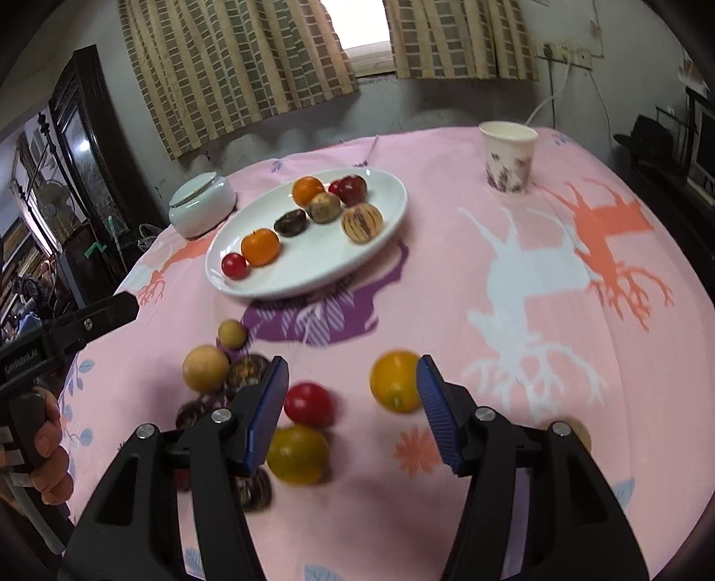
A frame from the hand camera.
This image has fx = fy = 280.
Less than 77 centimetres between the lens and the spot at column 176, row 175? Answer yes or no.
No.
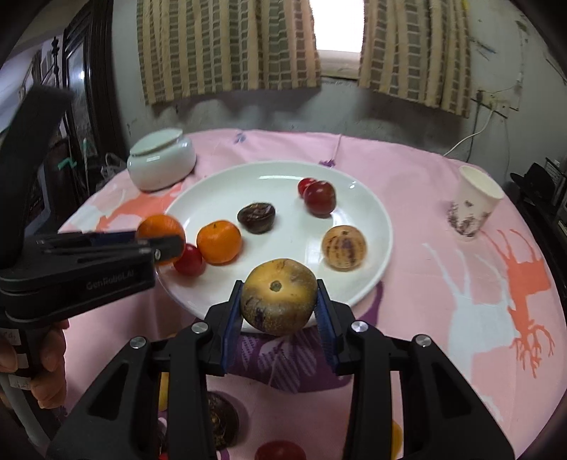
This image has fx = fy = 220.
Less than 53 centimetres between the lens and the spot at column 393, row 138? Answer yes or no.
No.
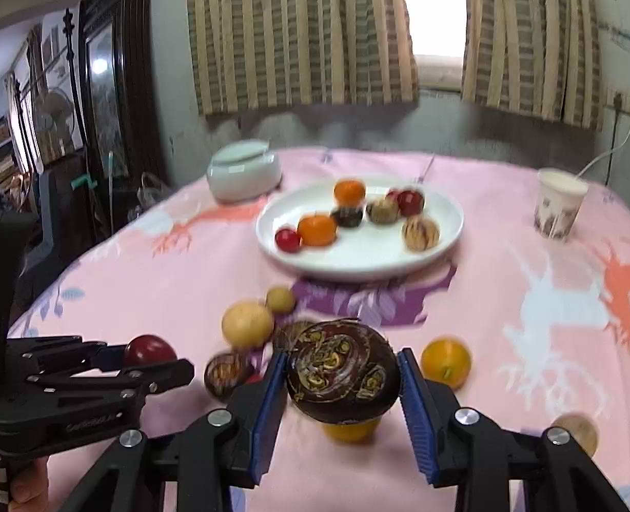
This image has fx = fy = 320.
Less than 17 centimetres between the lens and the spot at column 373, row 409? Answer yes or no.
Yes.
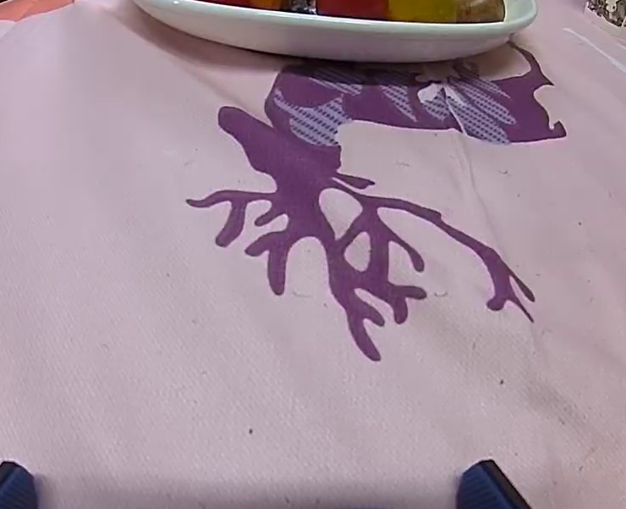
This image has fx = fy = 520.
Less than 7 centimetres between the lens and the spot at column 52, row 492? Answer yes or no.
No.
